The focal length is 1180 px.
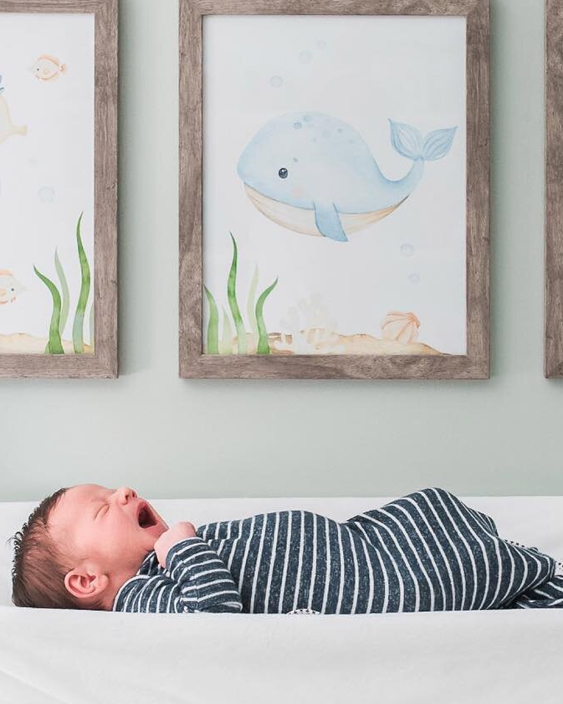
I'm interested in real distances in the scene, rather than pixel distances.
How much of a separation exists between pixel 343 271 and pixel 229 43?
1.10 ft

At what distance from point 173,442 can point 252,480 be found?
118 millimetres

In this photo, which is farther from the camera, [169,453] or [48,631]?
[169,453]

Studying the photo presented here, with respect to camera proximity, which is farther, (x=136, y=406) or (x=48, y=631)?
(x=136, y=406)

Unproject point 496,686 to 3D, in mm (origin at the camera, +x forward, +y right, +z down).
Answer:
(1130, 207, 321)

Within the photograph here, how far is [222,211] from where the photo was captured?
5.19 feet

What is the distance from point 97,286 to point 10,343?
0.46 feet

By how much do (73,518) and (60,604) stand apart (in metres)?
0.10

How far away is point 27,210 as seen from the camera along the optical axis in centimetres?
159

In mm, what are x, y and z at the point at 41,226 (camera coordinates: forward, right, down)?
(1592, -319, -167)

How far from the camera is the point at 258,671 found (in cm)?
112

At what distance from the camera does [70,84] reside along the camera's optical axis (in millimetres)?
1578

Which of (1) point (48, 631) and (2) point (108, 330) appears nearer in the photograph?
(1) point (48, 631)

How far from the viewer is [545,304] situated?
1.57m

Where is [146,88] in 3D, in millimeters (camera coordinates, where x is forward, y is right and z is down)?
(1591, -180, -353)

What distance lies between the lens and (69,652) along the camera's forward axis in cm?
113

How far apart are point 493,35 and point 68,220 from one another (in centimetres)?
62

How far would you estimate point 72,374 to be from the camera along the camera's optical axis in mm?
1591

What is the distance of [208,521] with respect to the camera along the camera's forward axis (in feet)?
5.08

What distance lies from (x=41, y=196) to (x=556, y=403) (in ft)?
2.45

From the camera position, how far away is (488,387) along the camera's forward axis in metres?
1.59
